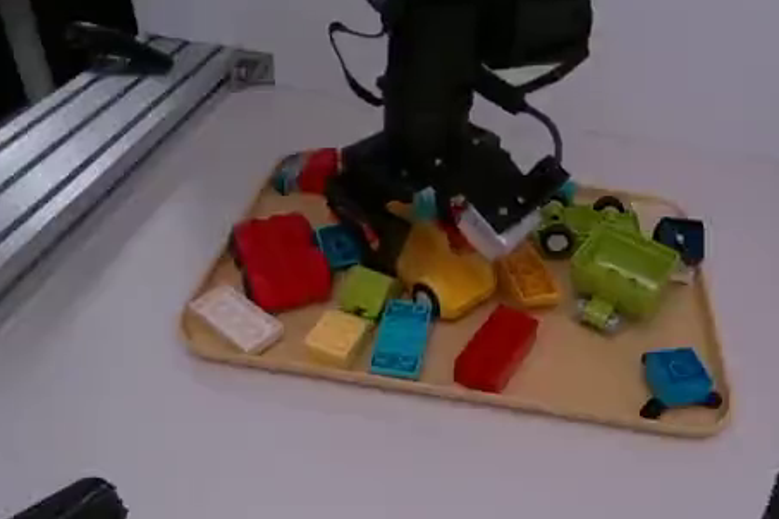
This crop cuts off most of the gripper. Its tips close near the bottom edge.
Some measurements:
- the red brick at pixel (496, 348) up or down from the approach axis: down
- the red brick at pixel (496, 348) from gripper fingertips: 13.9 in
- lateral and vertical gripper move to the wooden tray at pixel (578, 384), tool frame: 3.5 in to the right, 7.8 in down
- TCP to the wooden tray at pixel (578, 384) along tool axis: 12.1 in
